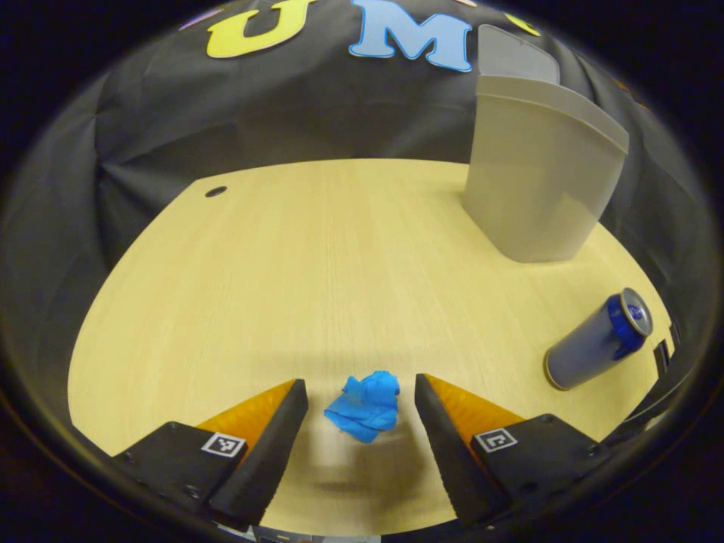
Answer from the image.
* **which nearer the wooden desktop at (297, 287) vs the spot at (207, 118):** The wooden desktop at (297, 287)
* **estimated depth of the grey garbage bin at (538, 170):** 17.6 cm
* **distance from camera to the spot at (406, 314):** 21.5 cm
